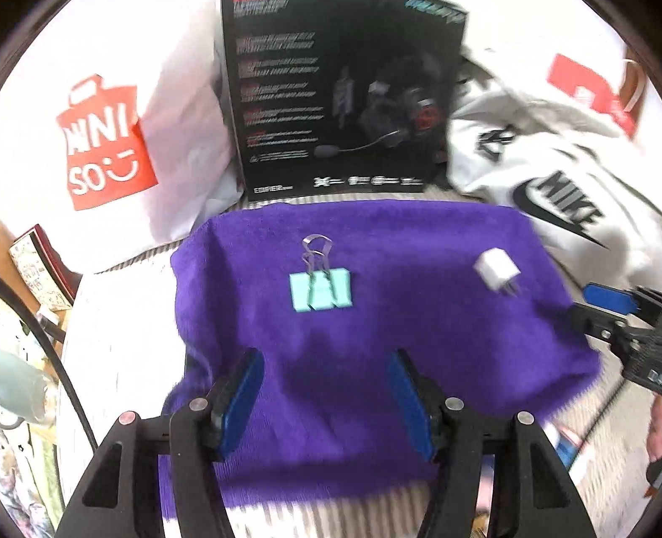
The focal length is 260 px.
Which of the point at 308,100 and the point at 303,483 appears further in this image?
the point at 308,100

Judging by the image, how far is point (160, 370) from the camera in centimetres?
15.7

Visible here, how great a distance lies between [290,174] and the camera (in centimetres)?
24.8

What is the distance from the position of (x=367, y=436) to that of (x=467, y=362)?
0.093 m

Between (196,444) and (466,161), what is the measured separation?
327 millimetres

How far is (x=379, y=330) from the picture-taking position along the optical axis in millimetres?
181

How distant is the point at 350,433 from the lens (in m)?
0.137

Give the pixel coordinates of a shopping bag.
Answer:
(108,143)

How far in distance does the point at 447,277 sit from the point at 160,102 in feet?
0.859

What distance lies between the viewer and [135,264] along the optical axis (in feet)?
0.708

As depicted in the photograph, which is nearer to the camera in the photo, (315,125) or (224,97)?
(224,97)

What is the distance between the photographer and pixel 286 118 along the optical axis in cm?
19.9

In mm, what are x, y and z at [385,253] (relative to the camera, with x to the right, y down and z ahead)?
(48, -14, 224)

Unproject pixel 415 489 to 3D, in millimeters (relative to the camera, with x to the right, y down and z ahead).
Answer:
(57, 143, 116)

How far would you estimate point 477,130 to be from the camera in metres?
0.224

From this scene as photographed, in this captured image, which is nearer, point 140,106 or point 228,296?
point 140,106

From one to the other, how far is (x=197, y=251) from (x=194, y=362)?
0.288 feet

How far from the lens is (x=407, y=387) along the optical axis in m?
0.084

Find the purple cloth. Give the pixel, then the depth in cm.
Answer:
[372,332], 18.0 cm
